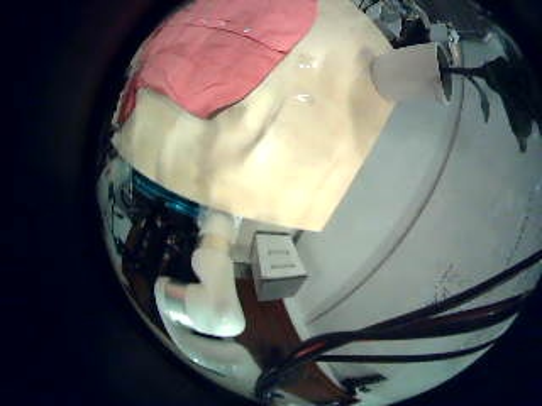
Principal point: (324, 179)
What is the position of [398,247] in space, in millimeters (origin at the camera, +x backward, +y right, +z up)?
(-597, 416, -390)

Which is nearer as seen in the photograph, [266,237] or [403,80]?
[403,80]

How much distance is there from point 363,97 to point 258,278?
4.385 ft

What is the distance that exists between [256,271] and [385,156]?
142.6 cm

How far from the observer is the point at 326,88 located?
0.280 m

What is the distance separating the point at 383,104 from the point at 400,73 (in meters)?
0.146

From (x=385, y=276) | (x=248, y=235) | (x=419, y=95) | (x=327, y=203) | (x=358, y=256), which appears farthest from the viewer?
(x=248, y=235)

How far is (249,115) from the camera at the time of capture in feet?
0.753

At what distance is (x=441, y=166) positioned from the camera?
22.03 inches

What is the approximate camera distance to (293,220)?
0.392m

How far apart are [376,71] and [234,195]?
52.6cm

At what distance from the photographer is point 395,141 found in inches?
32.24

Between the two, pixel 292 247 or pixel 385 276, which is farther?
pixel 292 247

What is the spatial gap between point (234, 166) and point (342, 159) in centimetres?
29.9

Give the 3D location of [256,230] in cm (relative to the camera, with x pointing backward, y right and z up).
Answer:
(-112.8, -69.0, -52.5)

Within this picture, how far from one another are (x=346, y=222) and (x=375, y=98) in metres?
0.819

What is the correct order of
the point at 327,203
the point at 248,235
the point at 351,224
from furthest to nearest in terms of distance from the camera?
the point at 248,235 > the point at 351,224 > the point at 327,203

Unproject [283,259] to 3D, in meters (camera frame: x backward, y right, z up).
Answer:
(-0.965, -0.363, -0.709)

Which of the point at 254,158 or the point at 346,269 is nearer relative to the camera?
the point at 254,158

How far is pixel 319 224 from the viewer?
452mm

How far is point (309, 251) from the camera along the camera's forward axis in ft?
3.619

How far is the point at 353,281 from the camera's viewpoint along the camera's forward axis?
2.333 feet

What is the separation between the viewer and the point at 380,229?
2.383 feet
